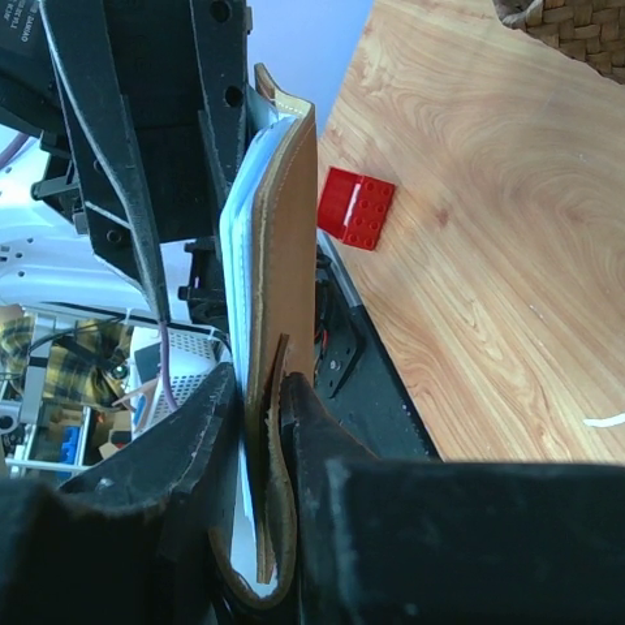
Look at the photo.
Q1. How far forward is the basket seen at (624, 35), measured from the fingertips along where the gripper points?
A1. 0.179 meters

Q2. In the photo, does the basket appear to the left of the hand?
A2. nope

